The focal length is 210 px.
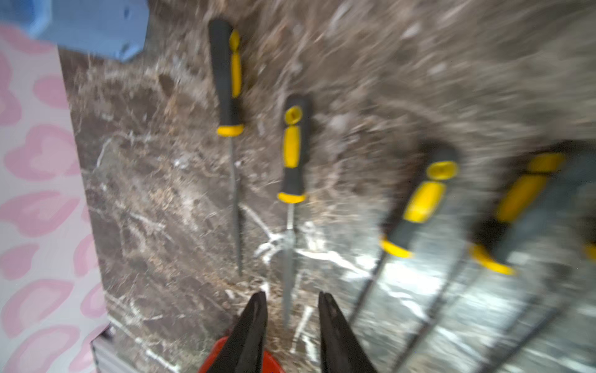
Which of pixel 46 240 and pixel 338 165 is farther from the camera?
pixel 46 240

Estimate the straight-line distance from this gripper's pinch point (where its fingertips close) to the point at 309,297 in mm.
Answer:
76

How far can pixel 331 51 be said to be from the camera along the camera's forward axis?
0.116m

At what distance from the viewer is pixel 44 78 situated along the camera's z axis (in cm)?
22.0

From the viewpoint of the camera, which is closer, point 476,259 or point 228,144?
point 476,259

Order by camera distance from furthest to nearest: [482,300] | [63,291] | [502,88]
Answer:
[63,291], [482,300], [502,88]

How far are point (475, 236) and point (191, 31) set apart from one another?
21.1 centimetres

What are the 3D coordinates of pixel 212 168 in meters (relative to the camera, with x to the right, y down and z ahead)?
(-0.063, -0.013, 0.165)

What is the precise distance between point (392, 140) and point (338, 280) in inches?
3.82

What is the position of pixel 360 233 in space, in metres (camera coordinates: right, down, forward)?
(0.045, 0.029, 0.136)

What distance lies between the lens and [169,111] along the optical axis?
165 mm

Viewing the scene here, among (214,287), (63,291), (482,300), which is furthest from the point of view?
(63,291)

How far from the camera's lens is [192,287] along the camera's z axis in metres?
0.211

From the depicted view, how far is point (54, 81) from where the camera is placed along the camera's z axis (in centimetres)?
22.6

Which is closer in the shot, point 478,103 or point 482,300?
point 478,103

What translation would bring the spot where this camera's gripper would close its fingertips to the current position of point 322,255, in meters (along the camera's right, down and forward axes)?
(0.022, -0.004, 0.055)

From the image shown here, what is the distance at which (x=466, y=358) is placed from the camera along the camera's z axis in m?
0.132

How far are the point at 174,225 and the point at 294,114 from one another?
0.153m

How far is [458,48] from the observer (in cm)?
9.7

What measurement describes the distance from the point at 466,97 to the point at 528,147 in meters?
0.035

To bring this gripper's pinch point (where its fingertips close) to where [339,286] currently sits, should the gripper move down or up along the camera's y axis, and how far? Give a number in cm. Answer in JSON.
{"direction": "down", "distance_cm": 1.8}

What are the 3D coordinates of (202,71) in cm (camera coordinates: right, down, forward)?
(-6.3, -7.6, 14.7)

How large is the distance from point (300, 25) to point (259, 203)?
10.9 cm

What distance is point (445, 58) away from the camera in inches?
3.93

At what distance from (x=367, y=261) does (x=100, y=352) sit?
0.455 metres

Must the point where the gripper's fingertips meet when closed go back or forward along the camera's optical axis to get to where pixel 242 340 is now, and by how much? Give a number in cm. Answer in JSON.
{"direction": "back", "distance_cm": 2.9}

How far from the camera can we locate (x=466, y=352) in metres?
0.131
